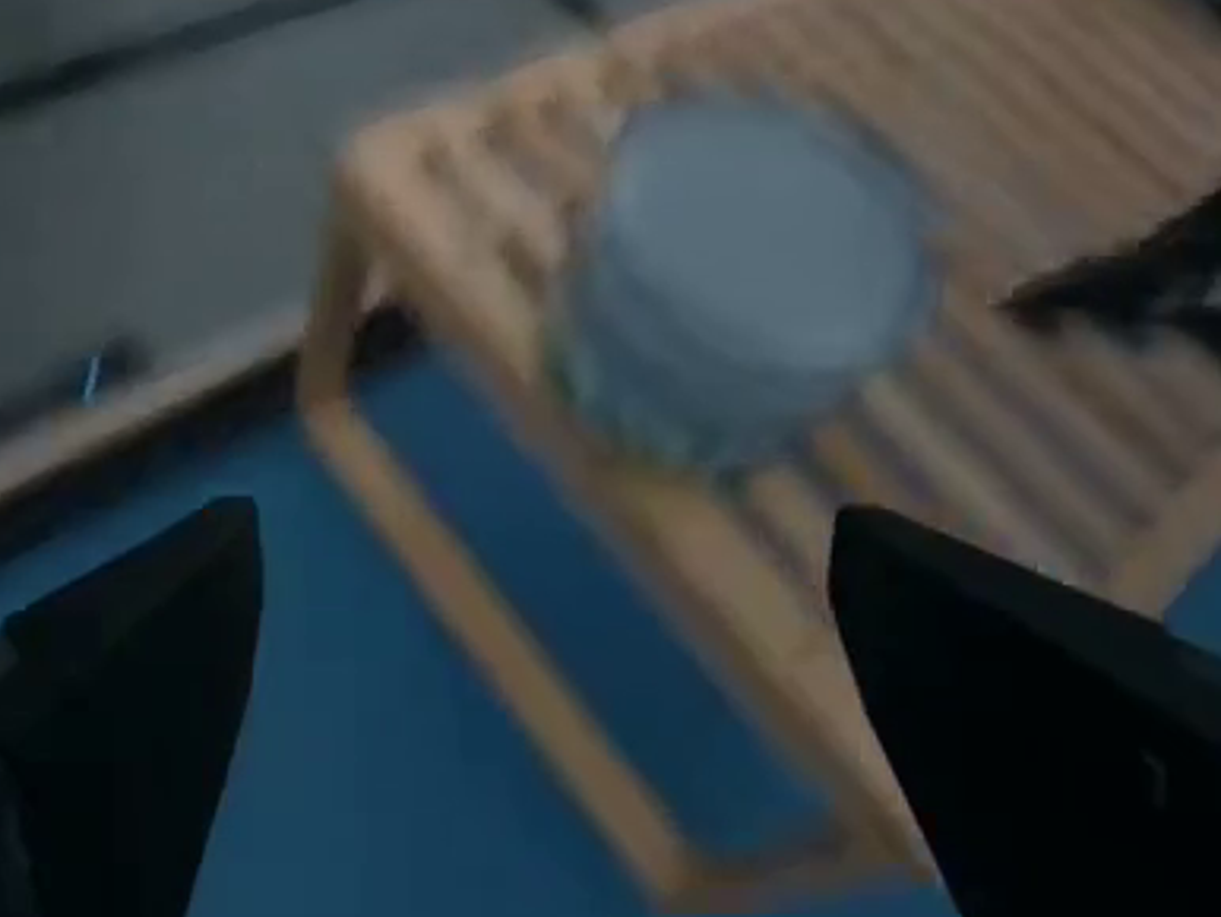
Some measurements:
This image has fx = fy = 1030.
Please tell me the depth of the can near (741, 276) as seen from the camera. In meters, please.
Somewhere near 0.238 meters.
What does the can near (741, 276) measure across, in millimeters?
79 millimeters or so.
